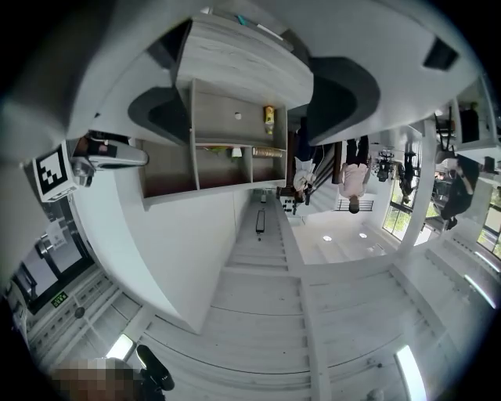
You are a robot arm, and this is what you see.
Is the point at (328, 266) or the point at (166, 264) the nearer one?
The point at (166, 264).
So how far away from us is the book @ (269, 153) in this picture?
0.672 meters.
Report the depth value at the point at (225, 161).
0.706 meters.
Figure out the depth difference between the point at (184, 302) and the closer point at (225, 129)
0.148 meters.
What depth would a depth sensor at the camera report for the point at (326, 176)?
3.259 meters.
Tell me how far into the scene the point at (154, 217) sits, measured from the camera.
0.611 meters.
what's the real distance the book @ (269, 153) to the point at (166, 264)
1.009 meters.
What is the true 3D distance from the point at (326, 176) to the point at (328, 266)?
2.752 meters.
